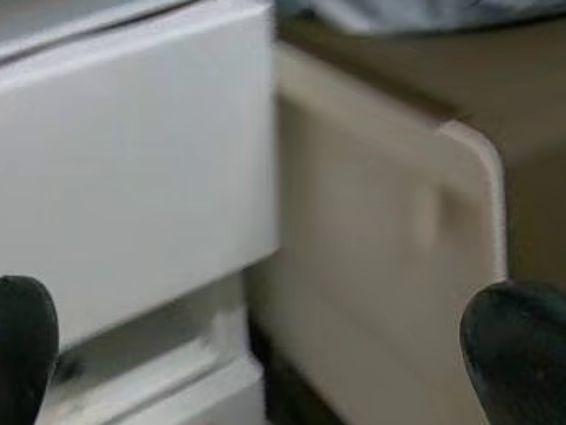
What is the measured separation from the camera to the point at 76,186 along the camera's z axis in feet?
0.923

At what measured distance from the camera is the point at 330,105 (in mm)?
308

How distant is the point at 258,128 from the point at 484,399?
0.242m

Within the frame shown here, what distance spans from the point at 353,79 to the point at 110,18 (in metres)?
0.106

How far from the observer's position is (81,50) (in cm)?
27.1

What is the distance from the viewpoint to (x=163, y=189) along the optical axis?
1.018ft

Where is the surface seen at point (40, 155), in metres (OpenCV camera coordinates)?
(-0.098, -0.024, 0.266)

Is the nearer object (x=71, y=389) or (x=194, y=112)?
(x=194, y=112)

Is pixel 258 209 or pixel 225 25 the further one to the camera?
pixel 258 209

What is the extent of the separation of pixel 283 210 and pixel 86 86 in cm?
15.1

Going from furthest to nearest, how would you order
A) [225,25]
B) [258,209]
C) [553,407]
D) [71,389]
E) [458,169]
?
[71,389] → [258,209] → [225,25] → [458,169] → [553,407]

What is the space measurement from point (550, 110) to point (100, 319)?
21.9 centimetres

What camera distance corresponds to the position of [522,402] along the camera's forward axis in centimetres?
8.7

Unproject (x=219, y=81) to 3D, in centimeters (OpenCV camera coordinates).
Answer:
(-2.9, -5.9, 30.4)

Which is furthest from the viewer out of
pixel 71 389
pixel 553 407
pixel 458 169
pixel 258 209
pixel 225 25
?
pixel 71 389

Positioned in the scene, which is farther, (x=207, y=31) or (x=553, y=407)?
(x=207, y=31)

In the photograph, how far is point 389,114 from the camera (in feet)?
0.907

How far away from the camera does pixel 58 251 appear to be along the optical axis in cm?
29.0

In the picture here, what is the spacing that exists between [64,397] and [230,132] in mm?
222

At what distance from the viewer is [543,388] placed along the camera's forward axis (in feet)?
0.265

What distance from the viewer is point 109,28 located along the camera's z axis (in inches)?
11.28

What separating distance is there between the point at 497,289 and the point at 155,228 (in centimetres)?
24.2

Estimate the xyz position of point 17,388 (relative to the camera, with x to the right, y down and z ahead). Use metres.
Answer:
(-0.033, 0.022, 0.079)
